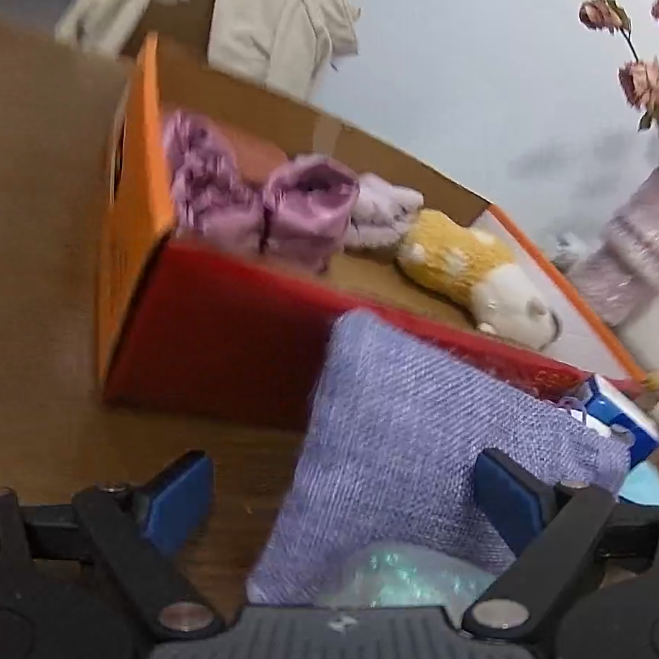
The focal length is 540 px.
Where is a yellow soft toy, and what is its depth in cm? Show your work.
Location: (465, 265)
Edge pixels: (412, 226), (557, 334)
Span in pixels = √((557 - 412)² + (334 - 226)²) = 181 px
Real span ≈ 12.8 cm
Distance from the camera = focal length × real span / span in pixels = 540 × 12.8 / 181 = 38.2 cm
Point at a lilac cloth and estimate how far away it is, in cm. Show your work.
Location: (309, 196)
Edge pixels: (263, 196), (347, 222)
Span in pixels = √((347 - 263)² + (222 - 196)²) = 88 px
Real span ≈ 4.4 cm
Distance from the camera = focal length × real span / span in pixels = 540 × 4.4 / 88 = 27.0 cm
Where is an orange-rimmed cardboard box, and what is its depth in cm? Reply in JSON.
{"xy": [201, 329], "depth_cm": 15.0}
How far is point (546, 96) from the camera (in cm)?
97.3
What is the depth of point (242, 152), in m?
0.303
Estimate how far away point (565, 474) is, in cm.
16.8
